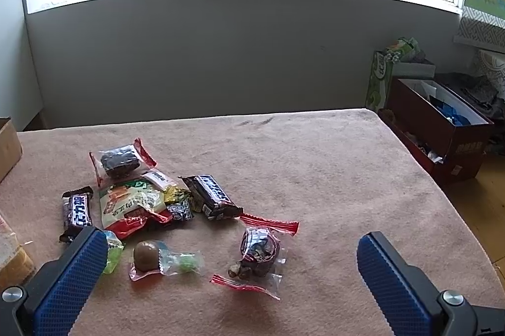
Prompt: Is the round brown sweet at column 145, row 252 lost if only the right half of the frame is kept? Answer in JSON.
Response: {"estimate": "yes"}

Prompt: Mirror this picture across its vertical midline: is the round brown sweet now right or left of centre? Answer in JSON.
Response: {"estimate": "right"}

